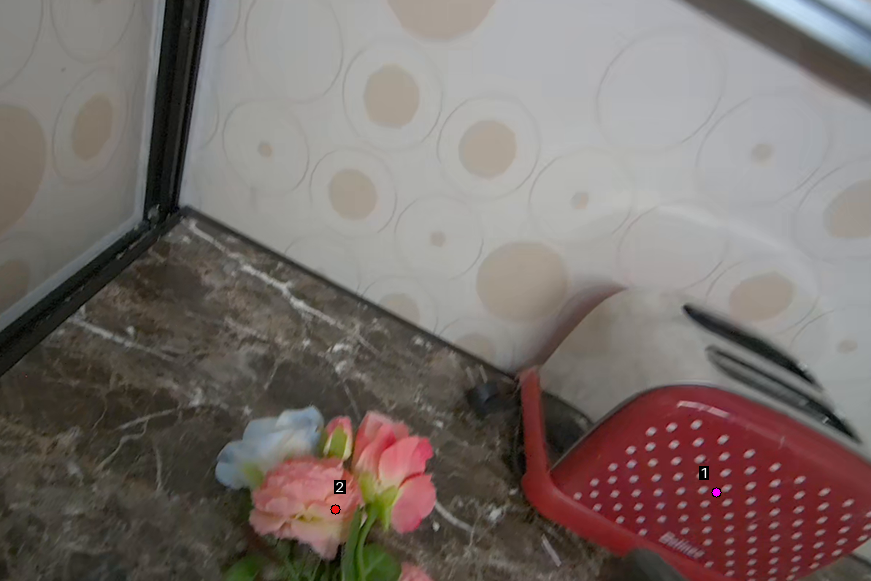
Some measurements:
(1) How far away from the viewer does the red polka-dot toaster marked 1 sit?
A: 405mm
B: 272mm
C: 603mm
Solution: A
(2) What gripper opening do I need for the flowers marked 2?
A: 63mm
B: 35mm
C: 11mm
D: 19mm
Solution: A
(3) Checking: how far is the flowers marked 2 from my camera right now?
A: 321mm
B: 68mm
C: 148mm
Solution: A
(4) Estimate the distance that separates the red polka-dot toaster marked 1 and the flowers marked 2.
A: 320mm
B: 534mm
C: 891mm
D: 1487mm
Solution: A
